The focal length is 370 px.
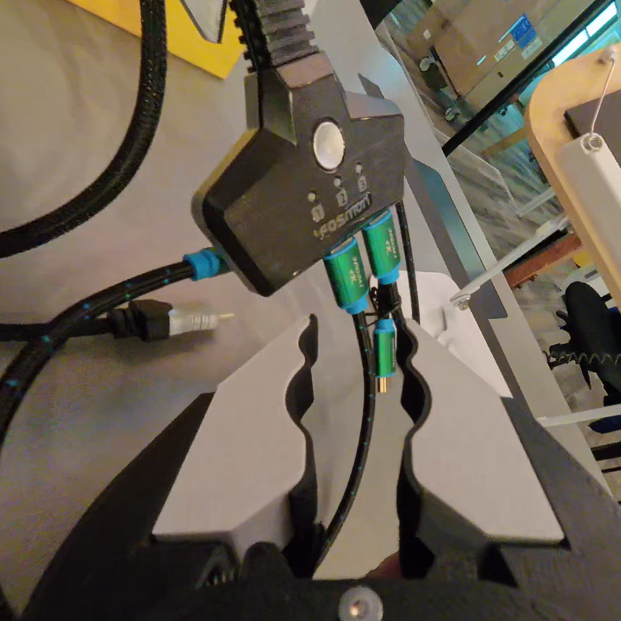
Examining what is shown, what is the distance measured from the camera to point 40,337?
118 mm

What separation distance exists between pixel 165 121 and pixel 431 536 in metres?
0.295

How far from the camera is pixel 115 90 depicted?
0.267 meters

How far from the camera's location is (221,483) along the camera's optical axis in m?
0.070

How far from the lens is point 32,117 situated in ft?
0.732

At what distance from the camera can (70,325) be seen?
12.2cm

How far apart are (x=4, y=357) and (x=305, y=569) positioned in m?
0.156

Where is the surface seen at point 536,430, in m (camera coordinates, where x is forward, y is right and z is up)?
(0.074, 0.052, -0.028)

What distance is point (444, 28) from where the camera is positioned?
3615 millimetres

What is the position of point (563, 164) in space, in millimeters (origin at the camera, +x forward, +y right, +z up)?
(239, 170, 94)

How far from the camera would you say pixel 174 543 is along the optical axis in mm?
60

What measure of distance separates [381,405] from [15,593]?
20.6 cm

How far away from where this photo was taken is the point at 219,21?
0.416 feet

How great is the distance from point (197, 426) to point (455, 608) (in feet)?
0.205

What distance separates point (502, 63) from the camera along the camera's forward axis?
3201 mm

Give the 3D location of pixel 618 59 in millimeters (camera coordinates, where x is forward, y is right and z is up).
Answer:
(257, 219, 173)

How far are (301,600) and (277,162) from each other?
4.53 inches
